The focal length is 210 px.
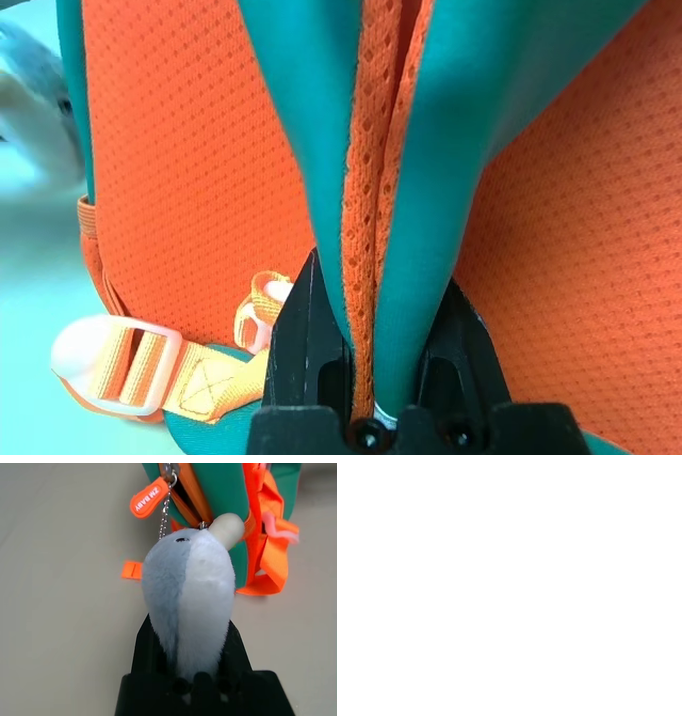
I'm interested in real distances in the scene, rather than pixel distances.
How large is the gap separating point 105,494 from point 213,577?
0.334 meters

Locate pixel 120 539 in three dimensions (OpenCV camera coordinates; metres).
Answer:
(-0.067, -0.072, 0.292)

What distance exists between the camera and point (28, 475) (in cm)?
40.3

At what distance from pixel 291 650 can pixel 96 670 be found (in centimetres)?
19.2

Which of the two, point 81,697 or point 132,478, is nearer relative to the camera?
point 81,697

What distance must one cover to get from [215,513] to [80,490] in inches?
12.37

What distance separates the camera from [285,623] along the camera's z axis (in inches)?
8.25

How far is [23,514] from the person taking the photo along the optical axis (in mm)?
347

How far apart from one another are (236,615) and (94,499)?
0.954ft

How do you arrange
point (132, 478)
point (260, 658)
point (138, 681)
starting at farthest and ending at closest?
point (132, 478) → point (260, 658) → point (138, 681)

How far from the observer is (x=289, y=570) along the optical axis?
0.237 m

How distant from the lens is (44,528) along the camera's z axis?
324 millimetres

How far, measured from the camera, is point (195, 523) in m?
0.150

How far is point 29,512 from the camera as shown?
0.347m

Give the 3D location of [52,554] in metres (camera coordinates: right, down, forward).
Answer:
(-0.166, -0.052, 0.295)

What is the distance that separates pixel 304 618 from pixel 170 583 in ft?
0.632

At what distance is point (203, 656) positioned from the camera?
78 mm

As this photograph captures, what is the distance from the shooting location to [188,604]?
2.93 inches

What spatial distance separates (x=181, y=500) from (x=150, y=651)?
4.05 inches

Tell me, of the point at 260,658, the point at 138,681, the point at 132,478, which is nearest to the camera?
the point at 138,681

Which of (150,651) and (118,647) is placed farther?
(118,647)

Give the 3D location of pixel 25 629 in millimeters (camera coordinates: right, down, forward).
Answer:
(-169, 45, 243)

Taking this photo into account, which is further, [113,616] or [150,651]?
[113,616]
